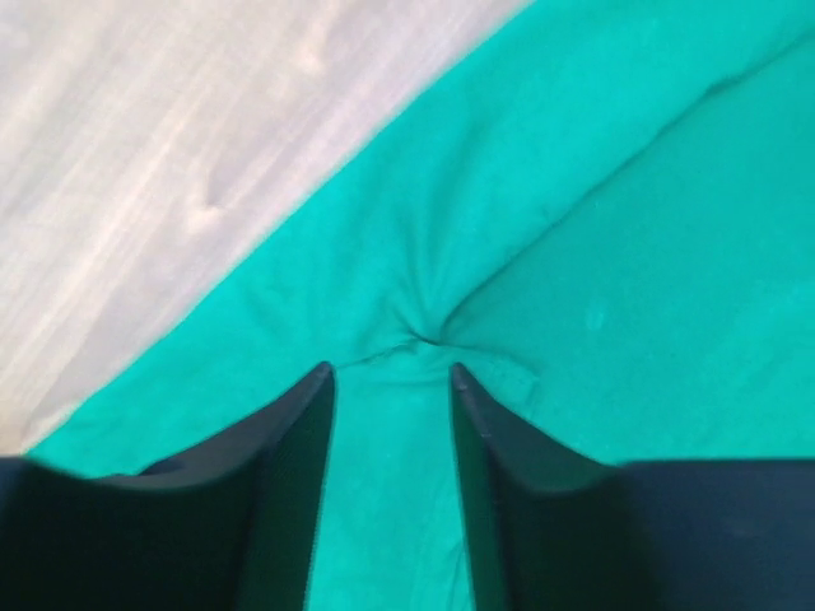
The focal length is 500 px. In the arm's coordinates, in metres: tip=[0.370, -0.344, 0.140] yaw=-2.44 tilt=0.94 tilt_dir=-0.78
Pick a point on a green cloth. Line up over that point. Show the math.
Green cloth: at (578, 223)
Where the gripper would land: (426, 360)
Error right in the picture ≈ 0.082 m
Error up in the picture ≈ 0.072 m
Picture right, in the arm's axes = (cos(yaw), sin(yaw)) = (cos(-2.44), sin(-2.44)) = (-0.764, -0.645)
Picture up, in the arm's axes = (-sin(yaw), cos(yaw)) = (0.645, -0.764)
Move = error right × picture right + error up × picture up = 0.082 × (-0.764, -0.645) + 0.072 × (0.645, -0.764) = (-0.016, -0.108) m
Target = tip + move = (0.370, -0.344) + (-0.016, -0.108) = (0.354, -0.452) m
Length of the move = √((-0.016)² + (-0.108)²) = 0.109 m
Lined up before the move (within 0.02 m)? 0.109 ≥ 0.02, so no
